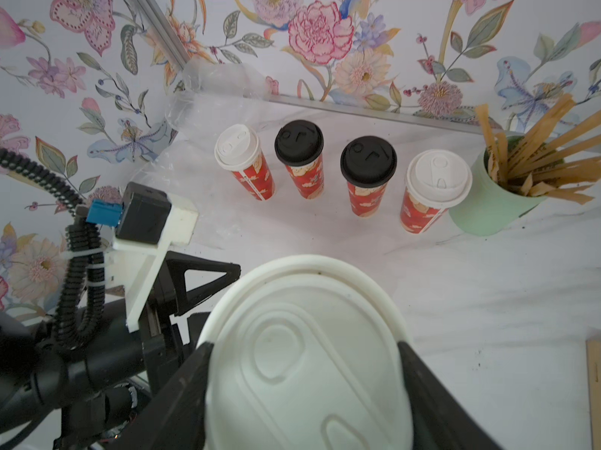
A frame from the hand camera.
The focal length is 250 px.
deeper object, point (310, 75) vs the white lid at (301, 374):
Point (310, 75)
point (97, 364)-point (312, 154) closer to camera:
Point (97, 364)
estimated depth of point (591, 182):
0.297 m
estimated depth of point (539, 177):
0.376 m
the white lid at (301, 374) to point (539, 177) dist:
0.476 m
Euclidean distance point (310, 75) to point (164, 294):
0.630 m
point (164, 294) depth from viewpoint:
0.209 m
